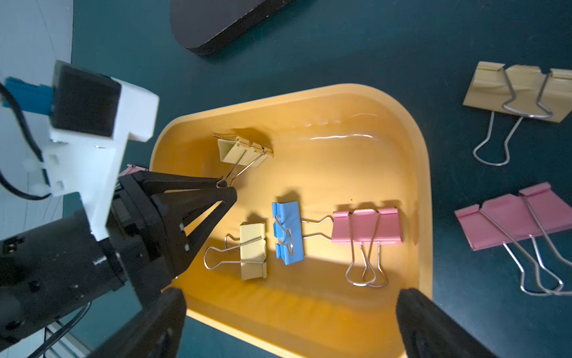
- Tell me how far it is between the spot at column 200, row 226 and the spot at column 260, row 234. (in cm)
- Approx. 6.5 cm
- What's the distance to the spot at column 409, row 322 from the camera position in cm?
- Approx. 9.2 cm
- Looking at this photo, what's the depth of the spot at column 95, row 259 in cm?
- Approx. 14.2 cm
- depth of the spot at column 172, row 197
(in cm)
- Approx. 17.4 cm
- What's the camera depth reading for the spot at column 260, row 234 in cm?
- Approx. 23.5 cm
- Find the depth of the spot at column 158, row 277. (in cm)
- Approx. 15.1 cm
